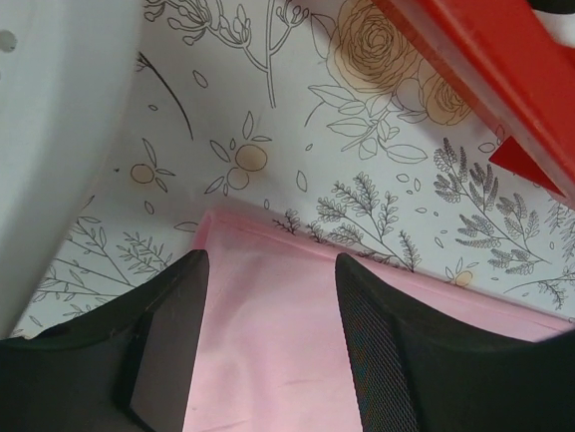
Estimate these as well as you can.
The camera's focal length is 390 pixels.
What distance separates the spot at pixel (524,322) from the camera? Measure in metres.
roughly 0.247 m
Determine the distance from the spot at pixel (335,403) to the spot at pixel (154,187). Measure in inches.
roughly 6.8 in
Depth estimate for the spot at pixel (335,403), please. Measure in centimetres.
roughly 23.9 cm
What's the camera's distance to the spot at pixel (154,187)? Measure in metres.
roughly 0.151 m
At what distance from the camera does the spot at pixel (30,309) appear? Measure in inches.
roughly 6.3 in
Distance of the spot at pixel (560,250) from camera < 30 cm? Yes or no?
yes
